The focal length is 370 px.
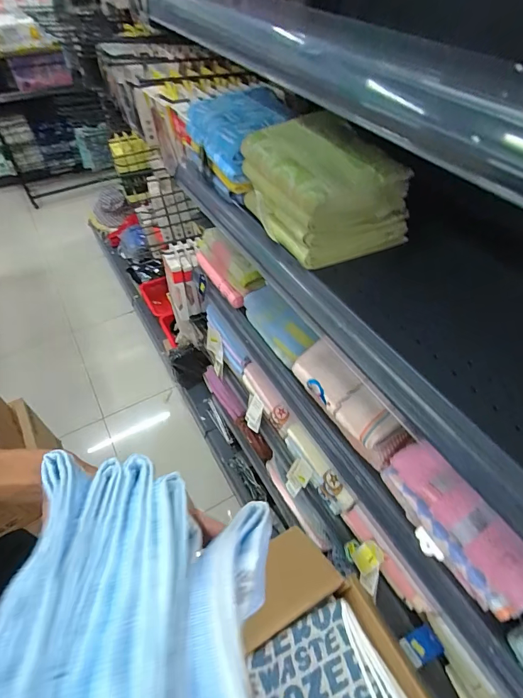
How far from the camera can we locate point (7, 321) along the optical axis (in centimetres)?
202.0

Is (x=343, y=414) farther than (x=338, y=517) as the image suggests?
No

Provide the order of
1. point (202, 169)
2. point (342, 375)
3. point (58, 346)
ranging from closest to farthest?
point (342, 375) < point (202, 169) < point (58, 346)

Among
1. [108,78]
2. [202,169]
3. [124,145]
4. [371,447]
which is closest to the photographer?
[371,447]

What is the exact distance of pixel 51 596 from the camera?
0.19 meters

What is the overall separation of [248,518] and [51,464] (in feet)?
0.48

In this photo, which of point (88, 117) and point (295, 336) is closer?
point (295, 336)

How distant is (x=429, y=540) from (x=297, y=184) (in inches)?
18.16

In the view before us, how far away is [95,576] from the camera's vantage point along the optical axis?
0.21m

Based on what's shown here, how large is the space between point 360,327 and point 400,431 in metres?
0.20

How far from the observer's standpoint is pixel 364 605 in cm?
58.5

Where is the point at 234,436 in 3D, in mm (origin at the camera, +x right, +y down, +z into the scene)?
(-100, 327, 1377)

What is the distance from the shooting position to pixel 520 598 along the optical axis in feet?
1.26

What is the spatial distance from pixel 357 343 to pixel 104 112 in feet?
6.89

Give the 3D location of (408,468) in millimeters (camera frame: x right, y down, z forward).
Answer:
(185, 149, 463)

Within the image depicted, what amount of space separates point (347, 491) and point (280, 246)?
42.7 cm

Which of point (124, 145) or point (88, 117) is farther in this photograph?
point (88, 117)

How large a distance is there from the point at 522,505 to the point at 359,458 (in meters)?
0.27

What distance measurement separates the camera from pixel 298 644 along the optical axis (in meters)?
0.55

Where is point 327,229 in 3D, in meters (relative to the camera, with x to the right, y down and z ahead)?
(0.082, -0.149, 0.459)

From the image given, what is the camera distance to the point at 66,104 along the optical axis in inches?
84.92

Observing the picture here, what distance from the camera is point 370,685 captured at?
20.82 inches

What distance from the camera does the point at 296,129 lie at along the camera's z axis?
0.51 m
